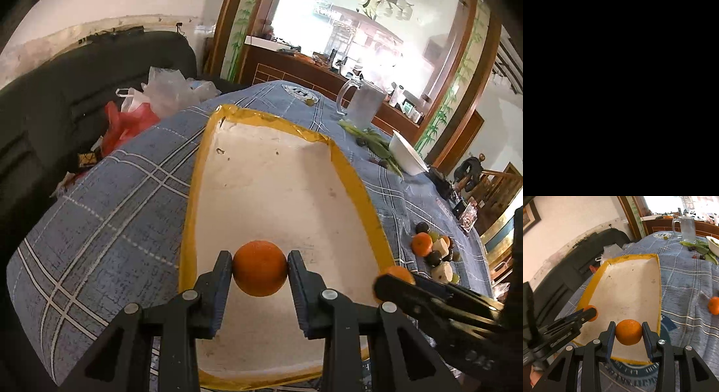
Question: What's the distance from my viewpoint to point (704, 327)? Measure in centimetres.
Answer: Roughly 10.7 centimeters from the viewpoint.

Question: What's the distance from my viewpoint to point (617, 376)? Measure in centimetres.
Answer: Roughly 11.5 centimeters from the viewpoint.

Question: What's the distance from my viewpoint to point (677, 326)? Measure in centimetres.
Answer: Roughly 13.8 centimeters from the viewpoint.

